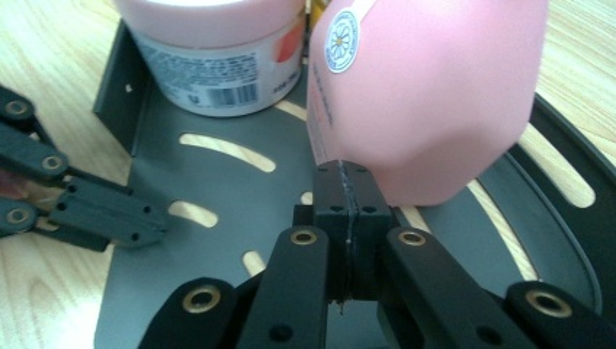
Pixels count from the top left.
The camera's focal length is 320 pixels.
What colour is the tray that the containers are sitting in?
The tray is dark grey.
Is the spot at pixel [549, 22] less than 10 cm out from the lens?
nope
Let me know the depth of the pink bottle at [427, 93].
8.6 cm
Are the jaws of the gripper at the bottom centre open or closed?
They are closed, with the two jaws pressed together.
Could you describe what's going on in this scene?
Two containers, a bottle and a round tub with a printed label, sit in a dark tray with curved slots on a wood-grain surface. A black gripper reaches in from the bottom of the view, and part of another dark jointed mechanism shows at the left.
